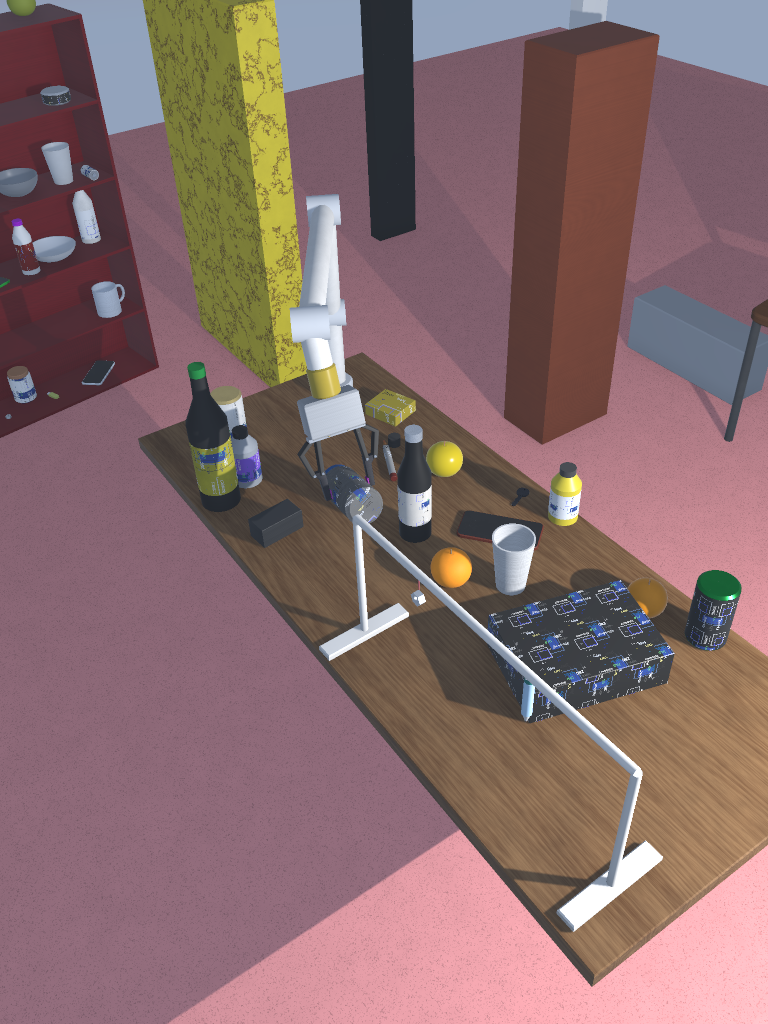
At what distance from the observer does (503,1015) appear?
1.762 meters

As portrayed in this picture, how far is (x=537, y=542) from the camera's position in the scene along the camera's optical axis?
1712mm

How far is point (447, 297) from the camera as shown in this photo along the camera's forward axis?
387.7cm

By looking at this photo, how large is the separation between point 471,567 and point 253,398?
74.4 cm

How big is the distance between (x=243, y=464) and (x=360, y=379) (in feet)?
1.453

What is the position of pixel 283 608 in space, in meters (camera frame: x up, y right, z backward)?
(-0.164, -0.171, -1.621)

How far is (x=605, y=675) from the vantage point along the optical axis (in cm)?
140.3

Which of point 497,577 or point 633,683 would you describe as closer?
point 633,683

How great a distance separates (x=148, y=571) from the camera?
8.877 feet

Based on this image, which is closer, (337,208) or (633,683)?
(633,683)

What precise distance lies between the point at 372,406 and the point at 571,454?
120.0 centimetres

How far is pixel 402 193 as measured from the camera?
13.869 feet

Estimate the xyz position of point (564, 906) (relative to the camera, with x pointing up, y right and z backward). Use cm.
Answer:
(-49.5, 22.6, -119.3)

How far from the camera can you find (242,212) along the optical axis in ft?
9.880

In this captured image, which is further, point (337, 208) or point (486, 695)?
point (337, 208)

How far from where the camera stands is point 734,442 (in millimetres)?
3067

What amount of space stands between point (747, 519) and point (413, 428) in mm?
1558
